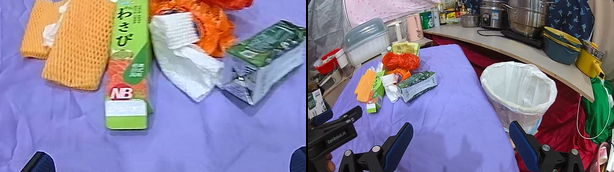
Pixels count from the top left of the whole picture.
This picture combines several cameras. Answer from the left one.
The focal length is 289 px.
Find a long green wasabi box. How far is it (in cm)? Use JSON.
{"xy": [128, 67], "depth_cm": 28.6}
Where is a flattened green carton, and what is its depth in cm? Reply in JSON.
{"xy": [267, 58], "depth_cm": 26.1}
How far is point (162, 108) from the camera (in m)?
0.290
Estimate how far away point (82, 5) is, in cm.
33.7
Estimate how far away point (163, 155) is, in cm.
25.0
